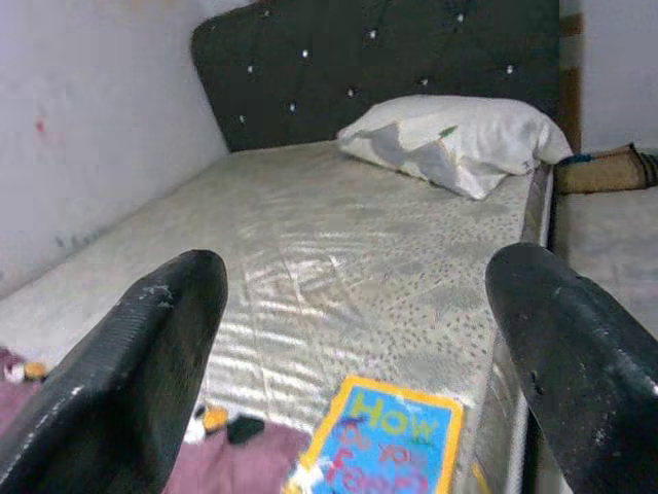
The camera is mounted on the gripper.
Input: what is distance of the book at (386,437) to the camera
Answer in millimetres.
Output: 449mm
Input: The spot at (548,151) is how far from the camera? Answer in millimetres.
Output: 966mm
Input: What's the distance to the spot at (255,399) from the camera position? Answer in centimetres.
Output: 55.8cm
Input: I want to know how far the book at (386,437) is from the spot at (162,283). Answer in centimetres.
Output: 43.3cm
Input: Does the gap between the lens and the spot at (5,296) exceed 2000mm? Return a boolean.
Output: false
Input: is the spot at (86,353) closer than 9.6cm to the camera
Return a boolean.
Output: true
